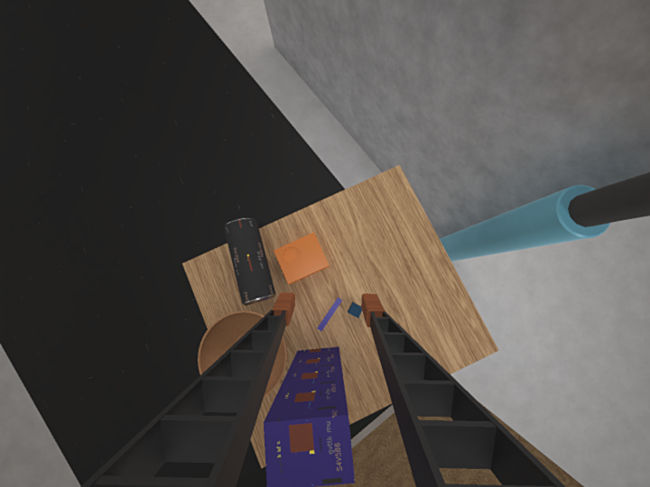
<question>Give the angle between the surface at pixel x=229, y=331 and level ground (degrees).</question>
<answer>44 degrees</answer>
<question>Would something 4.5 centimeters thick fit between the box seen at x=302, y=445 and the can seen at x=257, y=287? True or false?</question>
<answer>true</answer>
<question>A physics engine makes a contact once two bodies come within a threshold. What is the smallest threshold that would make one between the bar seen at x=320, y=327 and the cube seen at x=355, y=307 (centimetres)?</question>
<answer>1.6 centimeters</answer>
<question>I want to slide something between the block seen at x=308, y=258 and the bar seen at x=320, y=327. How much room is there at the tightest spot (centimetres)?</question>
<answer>5.2 centimeters</answer>
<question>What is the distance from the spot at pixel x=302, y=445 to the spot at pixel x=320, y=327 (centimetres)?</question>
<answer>23.1 centimeters</answer>
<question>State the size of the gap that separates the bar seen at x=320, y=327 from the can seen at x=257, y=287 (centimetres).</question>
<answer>8.6 centimeters</answer>
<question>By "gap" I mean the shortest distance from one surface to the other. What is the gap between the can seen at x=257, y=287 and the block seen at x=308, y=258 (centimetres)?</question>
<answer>1.4 centimeters</answer>
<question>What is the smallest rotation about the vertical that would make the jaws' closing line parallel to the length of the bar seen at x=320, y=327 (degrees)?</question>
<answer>56 degrees</answer>
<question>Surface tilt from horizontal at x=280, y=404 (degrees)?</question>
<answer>90 degrees</answer>
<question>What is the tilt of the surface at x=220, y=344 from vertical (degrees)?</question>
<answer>43 degrees</answer>
